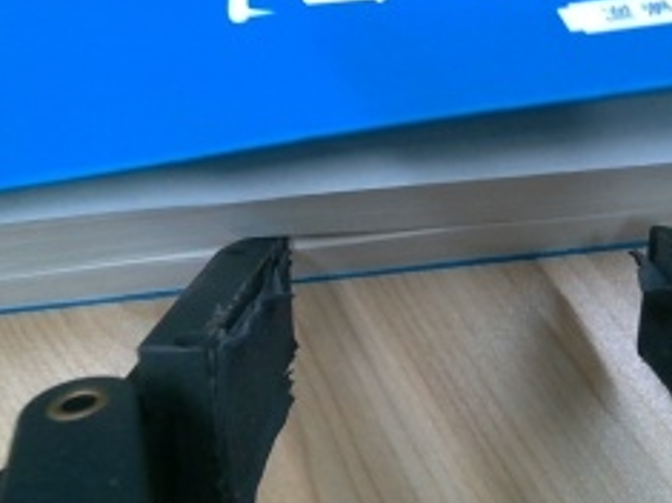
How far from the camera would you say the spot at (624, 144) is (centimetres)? 9.0 centimetres.
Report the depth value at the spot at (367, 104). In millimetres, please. 83 millimetres.
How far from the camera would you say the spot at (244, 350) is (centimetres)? 7.3 centimetres.
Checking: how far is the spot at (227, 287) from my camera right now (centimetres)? 7.6 centimetres.
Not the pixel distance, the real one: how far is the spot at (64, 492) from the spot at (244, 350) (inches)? 0.9 inches.
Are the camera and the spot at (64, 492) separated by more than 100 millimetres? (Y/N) N.
